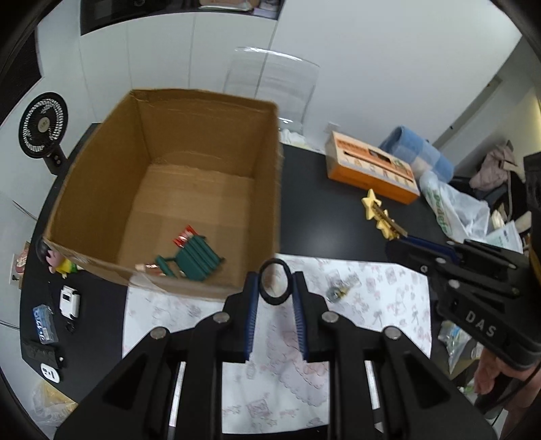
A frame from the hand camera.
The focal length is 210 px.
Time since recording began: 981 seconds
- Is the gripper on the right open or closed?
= Closed, on a gold-coloured item
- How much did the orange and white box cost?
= Can't tell from the photo
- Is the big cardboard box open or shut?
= The big cardboard box is open.
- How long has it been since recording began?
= 981 seconds
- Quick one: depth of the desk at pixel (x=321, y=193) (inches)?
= 21.1
